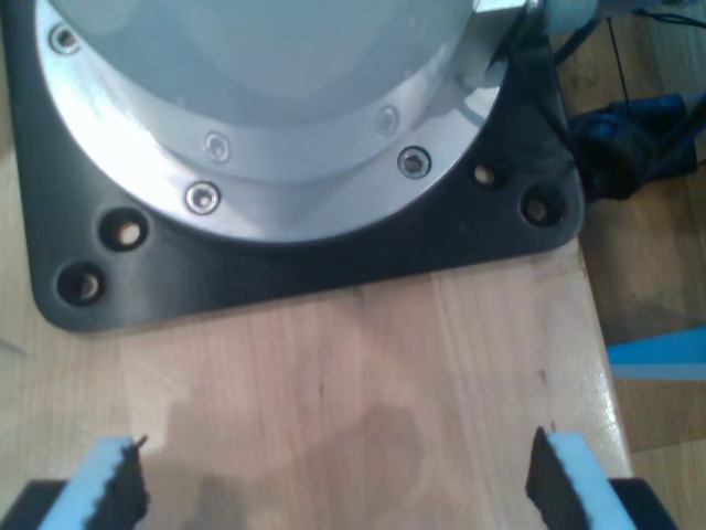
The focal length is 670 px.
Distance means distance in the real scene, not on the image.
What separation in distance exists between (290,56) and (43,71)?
90 millimetres

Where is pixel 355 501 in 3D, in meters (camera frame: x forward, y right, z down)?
(0.177, 0.000, 0.061)

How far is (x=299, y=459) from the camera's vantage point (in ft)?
0.583

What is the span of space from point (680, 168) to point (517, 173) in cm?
97.1

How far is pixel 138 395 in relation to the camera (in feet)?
0.582

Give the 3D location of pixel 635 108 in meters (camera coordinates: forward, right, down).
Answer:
(1.062, 0.441, -0.252)

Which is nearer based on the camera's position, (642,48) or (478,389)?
(478,389)

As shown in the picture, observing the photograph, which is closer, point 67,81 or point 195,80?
point 195,80

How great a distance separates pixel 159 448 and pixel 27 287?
55 millimetres

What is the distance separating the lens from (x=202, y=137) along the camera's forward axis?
15.3 centimetres

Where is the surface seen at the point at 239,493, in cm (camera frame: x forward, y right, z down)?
(17.6, -3.0, 5.8)

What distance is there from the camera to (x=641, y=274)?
3.385ft

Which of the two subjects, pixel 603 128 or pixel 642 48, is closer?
pixel 603 128

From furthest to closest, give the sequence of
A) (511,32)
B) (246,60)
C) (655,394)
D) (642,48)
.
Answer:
(642,48), (655,394), (511,32), (246,60)

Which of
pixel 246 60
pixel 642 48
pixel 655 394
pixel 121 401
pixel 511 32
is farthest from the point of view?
pixel 642 48

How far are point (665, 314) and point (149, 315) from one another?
1003 mm

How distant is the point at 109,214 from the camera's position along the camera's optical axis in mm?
180

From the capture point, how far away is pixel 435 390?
18.2cm

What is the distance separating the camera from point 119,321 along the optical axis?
176 millimetres

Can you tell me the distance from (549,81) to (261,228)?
0.293ft

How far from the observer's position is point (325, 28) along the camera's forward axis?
0.111 meters

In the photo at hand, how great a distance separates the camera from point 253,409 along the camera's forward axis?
0.179 meters

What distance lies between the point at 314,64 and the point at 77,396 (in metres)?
0.111
